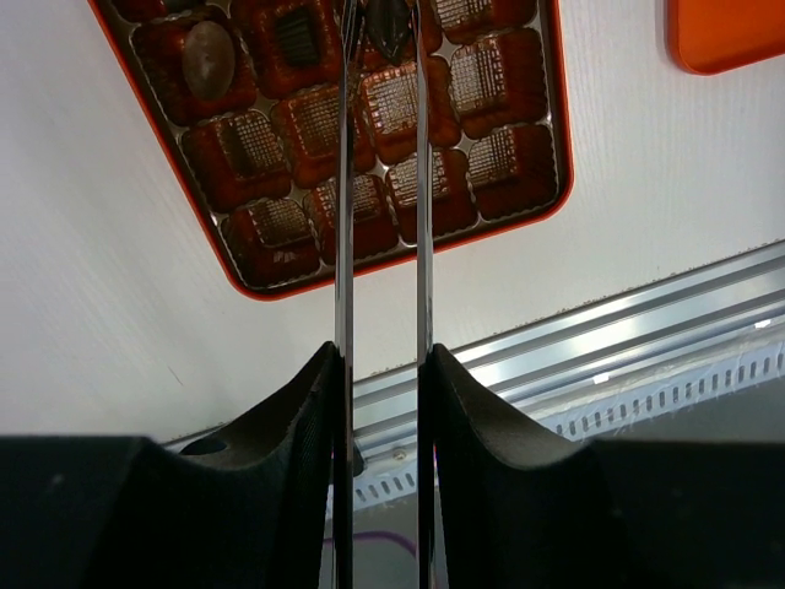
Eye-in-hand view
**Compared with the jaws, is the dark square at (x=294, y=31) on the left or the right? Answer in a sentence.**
For alignment with the dark square at (x=294, y=31), the direction of travel is left.

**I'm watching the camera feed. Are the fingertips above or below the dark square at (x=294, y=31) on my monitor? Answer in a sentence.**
The fingertips appear below the dark square at (x=294, y=31) in the camera image.

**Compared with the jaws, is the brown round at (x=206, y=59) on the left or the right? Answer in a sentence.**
For alignment with the brown round at (x=206, y=59), the direction of travel is left.

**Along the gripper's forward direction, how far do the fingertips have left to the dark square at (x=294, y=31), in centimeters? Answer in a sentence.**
The axial distance from the jaws to the dark square at (x=294, y=31) is 15.0 cm.

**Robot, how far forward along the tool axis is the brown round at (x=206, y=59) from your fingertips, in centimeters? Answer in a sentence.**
The axial distance from the jaws to the brown round at (x=206, y=59) is 14.0 cm.

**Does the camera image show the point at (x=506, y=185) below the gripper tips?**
No.

